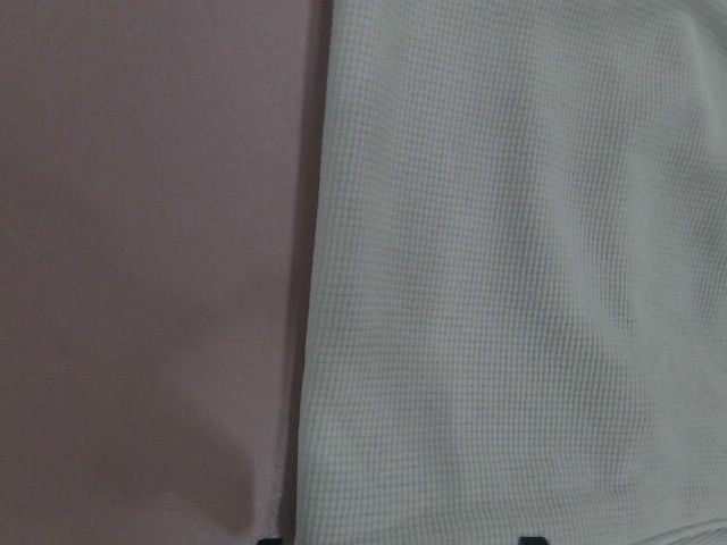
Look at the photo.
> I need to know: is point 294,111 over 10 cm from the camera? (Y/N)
Y.
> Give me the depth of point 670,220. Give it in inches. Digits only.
8.5
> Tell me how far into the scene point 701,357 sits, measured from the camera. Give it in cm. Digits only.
22.5
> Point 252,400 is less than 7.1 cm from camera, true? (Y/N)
N.
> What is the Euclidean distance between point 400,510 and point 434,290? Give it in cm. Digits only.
7.2
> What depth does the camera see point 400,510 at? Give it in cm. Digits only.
17.1
